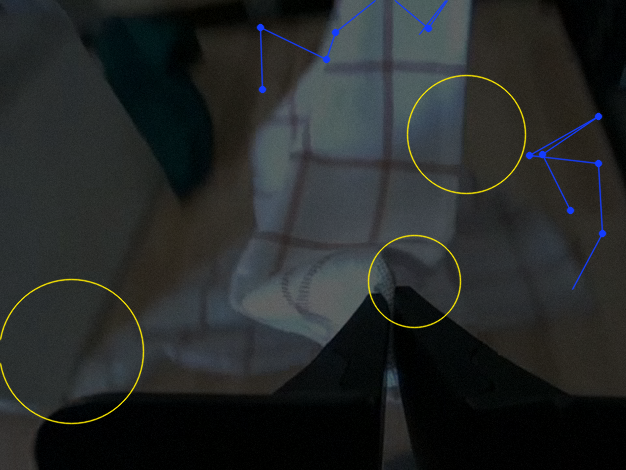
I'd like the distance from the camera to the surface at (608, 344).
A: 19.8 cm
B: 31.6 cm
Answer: B
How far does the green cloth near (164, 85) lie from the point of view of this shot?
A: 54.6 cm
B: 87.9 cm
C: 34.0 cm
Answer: A
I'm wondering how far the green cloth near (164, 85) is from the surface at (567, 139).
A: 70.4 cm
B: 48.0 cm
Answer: B
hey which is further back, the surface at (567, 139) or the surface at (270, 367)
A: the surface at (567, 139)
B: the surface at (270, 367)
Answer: A
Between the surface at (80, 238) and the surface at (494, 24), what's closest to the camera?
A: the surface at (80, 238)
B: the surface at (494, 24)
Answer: A
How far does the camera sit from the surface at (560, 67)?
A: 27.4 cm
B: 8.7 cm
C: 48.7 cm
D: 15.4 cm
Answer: C
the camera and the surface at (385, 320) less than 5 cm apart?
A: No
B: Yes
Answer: A
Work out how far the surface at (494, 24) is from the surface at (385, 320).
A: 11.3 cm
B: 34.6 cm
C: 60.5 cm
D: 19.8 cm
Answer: C
